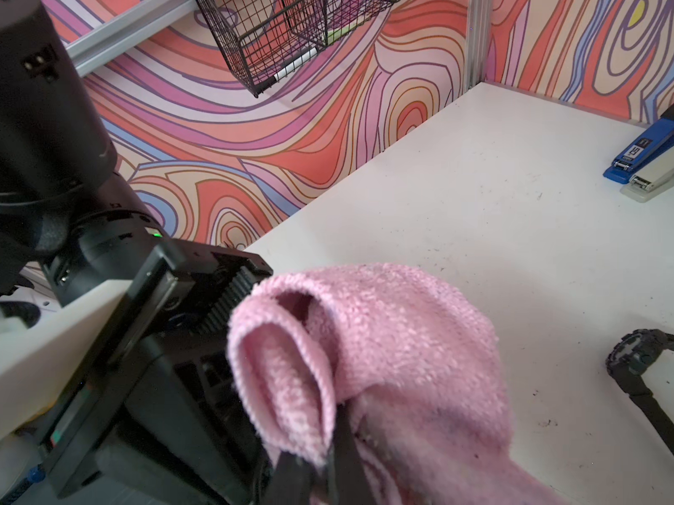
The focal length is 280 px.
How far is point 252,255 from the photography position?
0.15 metres

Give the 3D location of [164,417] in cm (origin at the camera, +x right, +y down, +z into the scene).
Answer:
(-6.0, 5.3, 9.5)

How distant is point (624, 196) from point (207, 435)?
0.60 m

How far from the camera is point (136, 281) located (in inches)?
3.97

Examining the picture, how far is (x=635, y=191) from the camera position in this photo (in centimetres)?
42.4

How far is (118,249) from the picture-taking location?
0.13m

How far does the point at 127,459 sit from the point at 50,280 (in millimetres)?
93

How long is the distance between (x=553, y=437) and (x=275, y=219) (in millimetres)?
594

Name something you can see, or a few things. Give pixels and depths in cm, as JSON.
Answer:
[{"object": "pink cloth", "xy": [395, 327], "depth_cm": 8.5}]

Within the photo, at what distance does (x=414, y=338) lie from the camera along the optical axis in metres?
0.09

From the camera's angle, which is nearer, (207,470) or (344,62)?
(207,470)

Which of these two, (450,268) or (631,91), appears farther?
(631,91)

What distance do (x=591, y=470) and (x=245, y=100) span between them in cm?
65.8

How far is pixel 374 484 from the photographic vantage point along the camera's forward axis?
8.4 cm

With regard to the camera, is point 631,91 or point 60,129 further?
point 631,91

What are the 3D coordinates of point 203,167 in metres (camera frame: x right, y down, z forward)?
(-0.258, -0.152, 0.535)

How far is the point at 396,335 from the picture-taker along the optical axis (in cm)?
8.4

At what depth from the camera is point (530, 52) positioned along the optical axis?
0.60 meters
